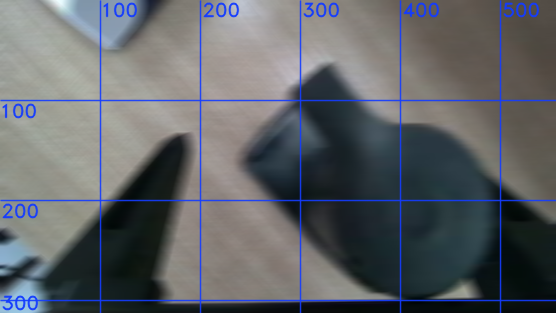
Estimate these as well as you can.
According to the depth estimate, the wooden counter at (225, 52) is 174 mm from the camera.
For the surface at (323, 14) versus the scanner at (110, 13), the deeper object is the surface at (323, 14).
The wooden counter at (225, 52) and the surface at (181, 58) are 27 mm apart.
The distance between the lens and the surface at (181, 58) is 172 mm.
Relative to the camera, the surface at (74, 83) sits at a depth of 170 mm.
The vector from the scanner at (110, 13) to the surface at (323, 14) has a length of 119 mm.
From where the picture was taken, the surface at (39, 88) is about 169 mm away.
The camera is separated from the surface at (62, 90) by 170 mm.
